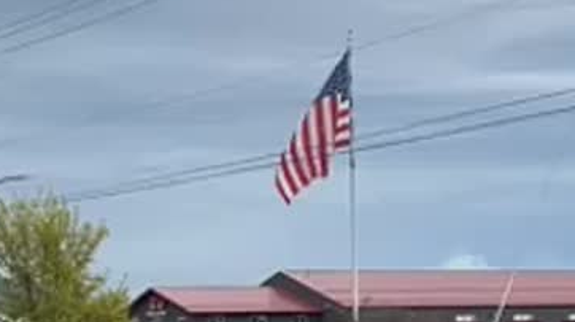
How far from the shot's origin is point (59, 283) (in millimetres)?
48695

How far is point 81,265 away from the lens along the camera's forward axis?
49.0m

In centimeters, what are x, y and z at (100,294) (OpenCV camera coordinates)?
(-488, 349, 4946)

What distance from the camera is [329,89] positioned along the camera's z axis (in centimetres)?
5156

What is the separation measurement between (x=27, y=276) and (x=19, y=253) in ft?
2.30

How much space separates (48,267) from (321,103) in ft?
27.5

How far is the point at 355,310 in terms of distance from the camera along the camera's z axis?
74855 mm

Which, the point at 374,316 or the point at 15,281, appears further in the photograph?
the point at 374,316

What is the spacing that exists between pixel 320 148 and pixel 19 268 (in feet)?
27.6

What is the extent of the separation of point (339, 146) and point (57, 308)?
8491 mm

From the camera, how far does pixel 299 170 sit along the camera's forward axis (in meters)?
48.0

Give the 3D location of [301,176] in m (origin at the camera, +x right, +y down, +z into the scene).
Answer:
(0.34, 0.40, 47.88)

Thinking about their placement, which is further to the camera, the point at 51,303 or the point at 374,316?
the point at 374,316

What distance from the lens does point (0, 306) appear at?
49227mm

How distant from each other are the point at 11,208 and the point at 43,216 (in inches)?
39.6

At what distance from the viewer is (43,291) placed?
159 feet

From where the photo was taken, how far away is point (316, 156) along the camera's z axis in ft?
159

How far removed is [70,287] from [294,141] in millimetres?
6946

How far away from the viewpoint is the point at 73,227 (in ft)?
161

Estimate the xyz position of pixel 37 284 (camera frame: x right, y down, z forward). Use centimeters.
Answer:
(-645, 319, 4877)
